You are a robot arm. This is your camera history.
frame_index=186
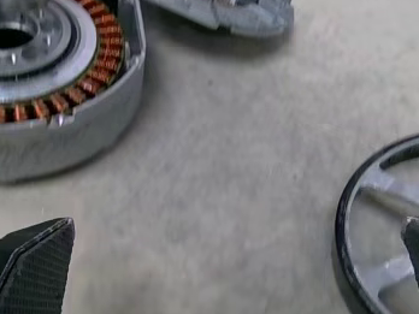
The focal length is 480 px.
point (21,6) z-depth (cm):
14.9
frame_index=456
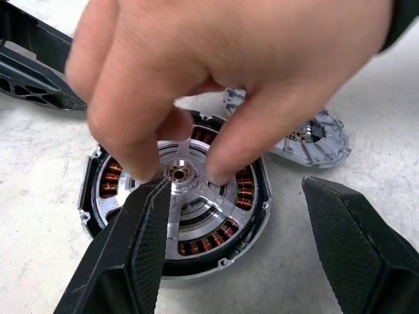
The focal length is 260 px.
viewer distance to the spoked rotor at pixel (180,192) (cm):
11.9
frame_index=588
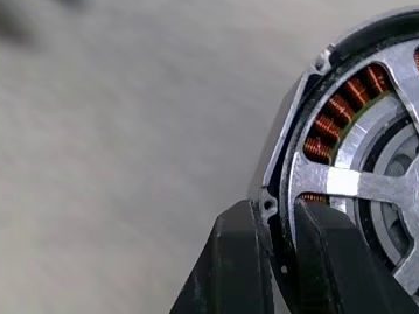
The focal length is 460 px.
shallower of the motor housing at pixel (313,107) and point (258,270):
point (258,270)
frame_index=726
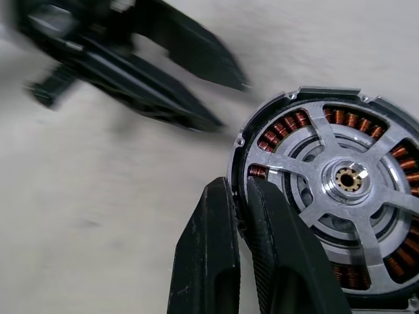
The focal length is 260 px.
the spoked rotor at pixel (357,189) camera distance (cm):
9.6
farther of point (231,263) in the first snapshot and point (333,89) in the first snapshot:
point (333,89) in the first snapshot
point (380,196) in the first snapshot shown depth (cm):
16.1
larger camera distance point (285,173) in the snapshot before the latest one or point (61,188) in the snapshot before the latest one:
point (61,188) in the snapshot before the latest one
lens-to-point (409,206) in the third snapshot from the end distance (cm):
15.3
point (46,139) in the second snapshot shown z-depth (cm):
15.9
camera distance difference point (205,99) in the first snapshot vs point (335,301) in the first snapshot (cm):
3.9
